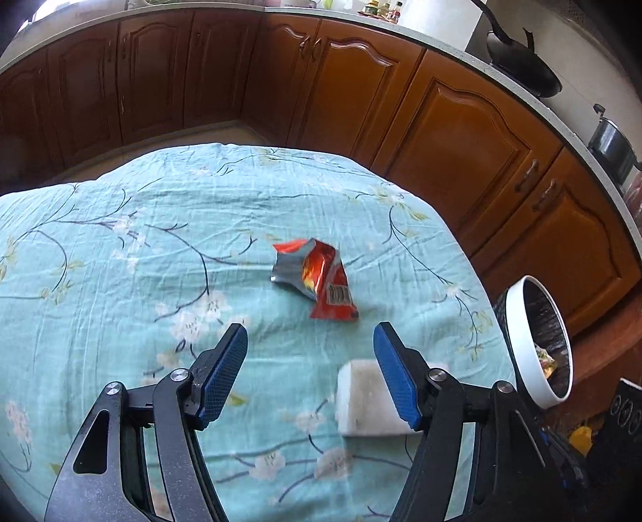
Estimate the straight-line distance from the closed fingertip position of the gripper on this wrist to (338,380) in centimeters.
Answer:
5.1

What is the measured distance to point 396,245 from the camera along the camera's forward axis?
264mm

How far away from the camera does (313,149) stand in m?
0.99

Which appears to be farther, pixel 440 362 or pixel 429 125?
pixel 429 125

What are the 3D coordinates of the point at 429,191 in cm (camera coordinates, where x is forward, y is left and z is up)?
(68.9, -37.8, 22.8)

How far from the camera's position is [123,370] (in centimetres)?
11.9

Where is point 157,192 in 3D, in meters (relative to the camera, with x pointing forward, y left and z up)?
(0.216, 0.159, 0.075)

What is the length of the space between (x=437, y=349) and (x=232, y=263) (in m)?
0.20

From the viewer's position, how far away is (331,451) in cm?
12.7

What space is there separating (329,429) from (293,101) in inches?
45.60

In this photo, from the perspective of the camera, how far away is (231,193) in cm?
24.2

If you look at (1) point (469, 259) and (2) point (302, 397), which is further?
(1) point (469, 259)

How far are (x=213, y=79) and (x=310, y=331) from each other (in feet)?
4.51

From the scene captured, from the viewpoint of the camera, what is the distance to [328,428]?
0.14 meters

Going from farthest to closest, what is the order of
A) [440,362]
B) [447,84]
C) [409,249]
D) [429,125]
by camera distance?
[429,125] → [447,84] → [409,249] → [440,362]

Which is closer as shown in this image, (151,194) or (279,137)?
(151,194)

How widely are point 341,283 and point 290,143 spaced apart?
1.07 metres

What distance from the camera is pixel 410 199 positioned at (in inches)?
13.15

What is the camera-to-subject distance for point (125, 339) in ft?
0.43

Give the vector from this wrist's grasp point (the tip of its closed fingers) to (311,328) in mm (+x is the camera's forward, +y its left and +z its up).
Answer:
(49, -2, -13)

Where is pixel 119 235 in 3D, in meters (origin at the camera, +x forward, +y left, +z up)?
(0.177, 0.174, 0.026)

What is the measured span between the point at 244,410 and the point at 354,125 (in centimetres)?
90.3

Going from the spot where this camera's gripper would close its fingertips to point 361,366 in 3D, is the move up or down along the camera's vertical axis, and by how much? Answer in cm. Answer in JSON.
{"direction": "down", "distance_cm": 2.8}

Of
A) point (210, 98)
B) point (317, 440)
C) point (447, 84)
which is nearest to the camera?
point (317, 440)

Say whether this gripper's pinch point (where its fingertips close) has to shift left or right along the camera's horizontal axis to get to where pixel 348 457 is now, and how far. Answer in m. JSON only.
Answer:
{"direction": "right", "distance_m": 0.027}

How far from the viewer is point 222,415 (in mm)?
126

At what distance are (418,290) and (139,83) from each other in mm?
1344
